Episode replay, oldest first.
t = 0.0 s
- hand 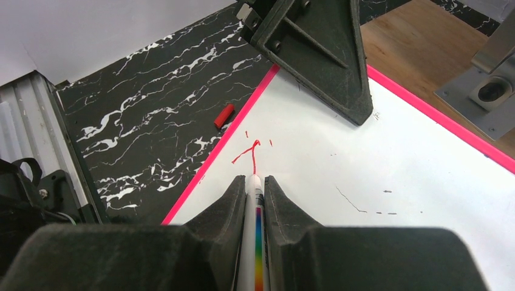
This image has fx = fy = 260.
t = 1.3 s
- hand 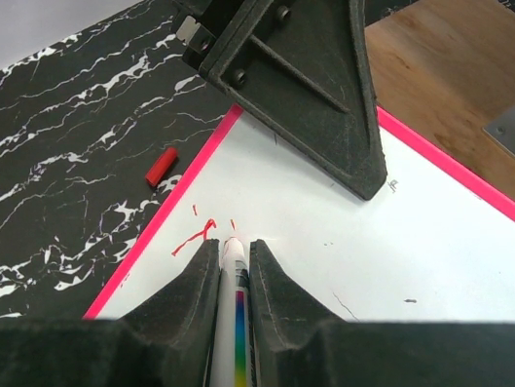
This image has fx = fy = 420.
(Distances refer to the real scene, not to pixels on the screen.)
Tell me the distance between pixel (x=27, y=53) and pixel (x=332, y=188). ~453 mm
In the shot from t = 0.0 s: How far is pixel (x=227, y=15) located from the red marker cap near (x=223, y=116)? ~246 mm
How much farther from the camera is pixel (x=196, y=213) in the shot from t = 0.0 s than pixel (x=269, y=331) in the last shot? 127 mm
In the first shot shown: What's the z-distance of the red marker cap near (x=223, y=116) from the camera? ~392 mm
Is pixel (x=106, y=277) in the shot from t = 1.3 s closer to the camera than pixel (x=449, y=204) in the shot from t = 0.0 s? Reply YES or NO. NO
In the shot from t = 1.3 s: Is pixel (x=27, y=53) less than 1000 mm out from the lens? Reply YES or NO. YES
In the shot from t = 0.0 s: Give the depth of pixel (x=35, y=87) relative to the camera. ~459 mm
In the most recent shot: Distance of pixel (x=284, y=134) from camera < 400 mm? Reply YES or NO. YES
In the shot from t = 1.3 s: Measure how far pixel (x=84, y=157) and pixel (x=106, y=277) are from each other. ~128 mm
